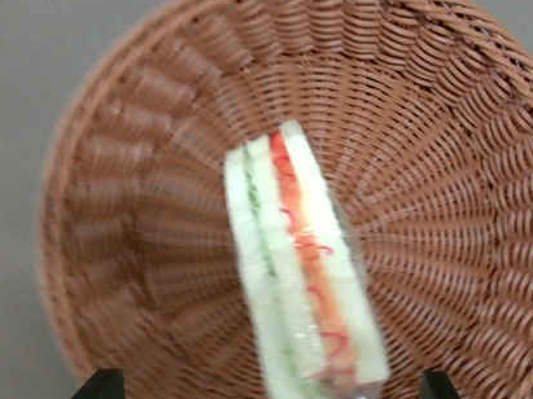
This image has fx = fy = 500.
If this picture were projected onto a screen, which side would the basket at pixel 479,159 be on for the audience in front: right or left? right
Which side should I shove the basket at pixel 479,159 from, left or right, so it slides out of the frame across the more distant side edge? right
